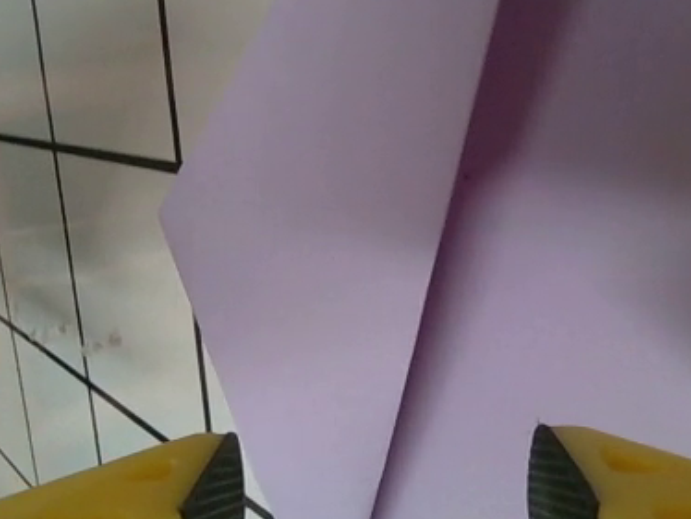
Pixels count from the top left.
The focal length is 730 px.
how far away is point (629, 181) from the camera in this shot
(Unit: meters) 0.108
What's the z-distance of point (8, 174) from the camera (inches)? 13.2
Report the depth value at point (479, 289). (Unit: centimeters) 13.7
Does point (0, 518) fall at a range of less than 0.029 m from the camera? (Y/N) N.
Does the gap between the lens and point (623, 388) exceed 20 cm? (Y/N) N.
